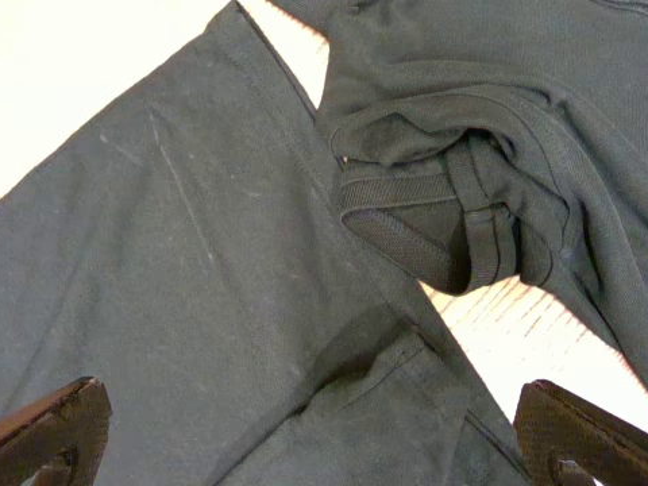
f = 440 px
Query: How far away from the viewer does the surface at (440,249) sit? Report lengths in inches.
Result: 9.3 in
Query: How far does the camera sit from the surface at (31,212)? Report lengths in inches.
Result: 10.4 in
Query: The surface at (203,427) is how far from the camera? Report lengths in inches.
Result: 10.0 in
Query: Who's closer to the camera, the surface at (27,57) or the surface at (637,26)?
Result: the surface at (637,26)
Query: distance camera the surface at (564,208)
Report lengths in inches.
Result: 8.5 in
